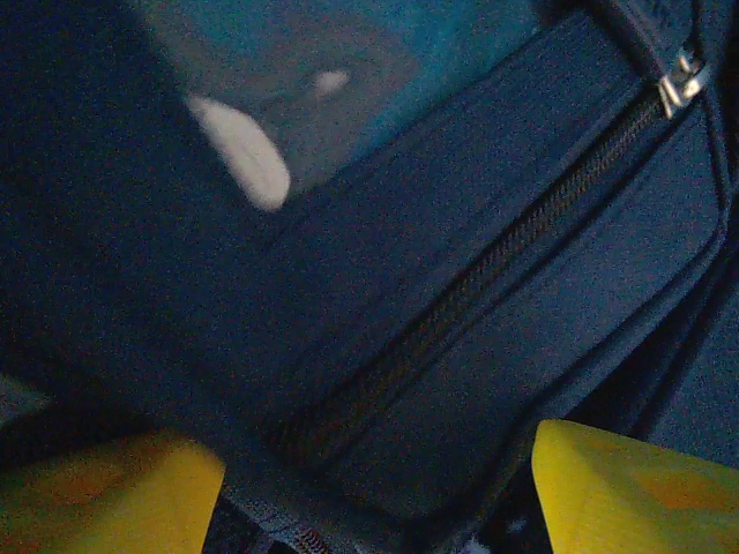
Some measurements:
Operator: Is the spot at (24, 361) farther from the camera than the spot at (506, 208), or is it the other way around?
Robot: The spot at (506, 208)
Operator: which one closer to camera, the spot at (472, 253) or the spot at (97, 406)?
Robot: The spot at (97, 406)
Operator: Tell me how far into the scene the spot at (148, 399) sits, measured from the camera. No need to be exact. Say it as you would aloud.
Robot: Eighty millimetres
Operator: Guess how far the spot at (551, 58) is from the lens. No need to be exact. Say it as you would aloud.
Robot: One hundred thirty-one millimetres
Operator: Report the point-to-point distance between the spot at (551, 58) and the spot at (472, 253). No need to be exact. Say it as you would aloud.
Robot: Sixty-four millimetres
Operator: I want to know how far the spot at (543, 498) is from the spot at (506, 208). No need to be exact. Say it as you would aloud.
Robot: Seventy-four millimetres
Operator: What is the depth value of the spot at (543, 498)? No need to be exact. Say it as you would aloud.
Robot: Eighty-nine millimetres
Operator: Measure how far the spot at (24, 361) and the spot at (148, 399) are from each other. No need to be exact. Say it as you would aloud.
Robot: Twenty millimetres
